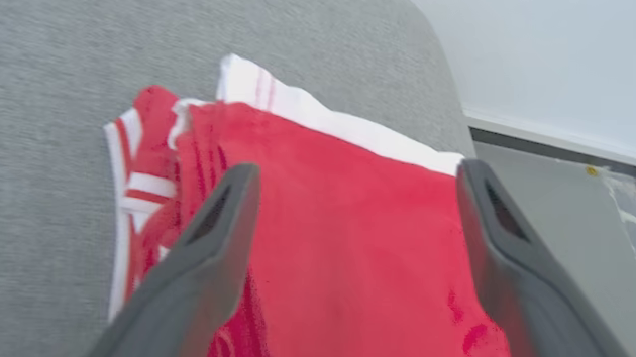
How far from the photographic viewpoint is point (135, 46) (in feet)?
0.856

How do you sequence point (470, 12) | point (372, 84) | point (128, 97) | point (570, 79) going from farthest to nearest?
point (570, 79), point (470, 12), point (372, 84), point (128, 97)

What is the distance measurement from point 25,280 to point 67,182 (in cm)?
4.2

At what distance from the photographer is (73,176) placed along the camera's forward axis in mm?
215

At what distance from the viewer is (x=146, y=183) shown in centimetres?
21.7

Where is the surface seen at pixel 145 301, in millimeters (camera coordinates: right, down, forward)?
(-25, 18, 77)

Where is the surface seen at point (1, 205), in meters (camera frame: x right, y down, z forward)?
(-0.119, 0.010, 0.199)

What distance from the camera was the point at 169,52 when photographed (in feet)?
0.880

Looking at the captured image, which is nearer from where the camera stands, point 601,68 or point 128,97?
point 128,97

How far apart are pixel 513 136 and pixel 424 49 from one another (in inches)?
19.90

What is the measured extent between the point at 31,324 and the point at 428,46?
334mm

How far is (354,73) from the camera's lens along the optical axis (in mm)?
334

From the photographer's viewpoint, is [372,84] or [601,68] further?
[601,68]

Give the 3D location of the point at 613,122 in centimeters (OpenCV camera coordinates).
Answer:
(51.7, -9.9, 81.0)

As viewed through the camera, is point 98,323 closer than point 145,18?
Yes

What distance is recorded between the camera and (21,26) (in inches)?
9.42

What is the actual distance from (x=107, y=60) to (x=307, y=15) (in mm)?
144

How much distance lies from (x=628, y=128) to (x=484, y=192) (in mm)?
908

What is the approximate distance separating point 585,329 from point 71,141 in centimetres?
21.4

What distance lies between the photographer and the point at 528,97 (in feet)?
2.425

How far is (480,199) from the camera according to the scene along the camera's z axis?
9.3 centimetres

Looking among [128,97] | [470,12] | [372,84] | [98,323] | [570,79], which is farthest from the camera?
[570,79]

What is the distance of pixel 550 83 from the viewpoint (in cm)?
71.1
